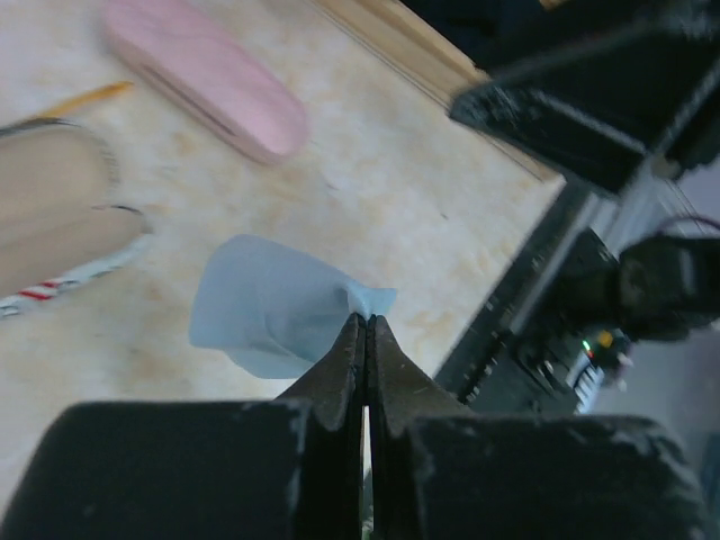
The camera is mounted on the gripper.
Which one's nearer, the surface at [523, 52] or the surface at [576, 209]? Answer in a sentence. The surface at [523, 52] is closest.
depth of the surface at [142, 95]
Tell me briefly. Close to 317 millimetres.
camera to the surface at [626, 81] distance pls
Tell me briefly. Somewhere near 151 millimetres.
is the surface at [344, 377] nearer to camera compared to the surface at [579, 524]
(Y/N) N.
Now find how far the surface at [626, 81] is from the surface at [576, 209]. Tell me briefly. Roughly 400 millimetres in a straight line.
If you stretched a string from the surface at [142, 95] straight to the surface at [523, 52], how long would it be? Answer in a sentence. The distance is about 263 millimetres.
